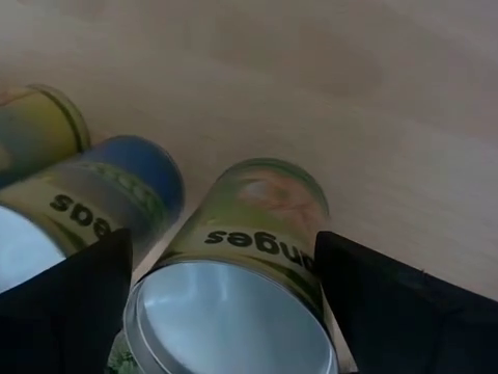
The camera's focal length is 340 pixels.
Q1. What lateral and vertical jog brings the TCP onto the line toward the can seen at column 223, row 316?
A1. Left by 0.2 inches and down by 0.4 inches

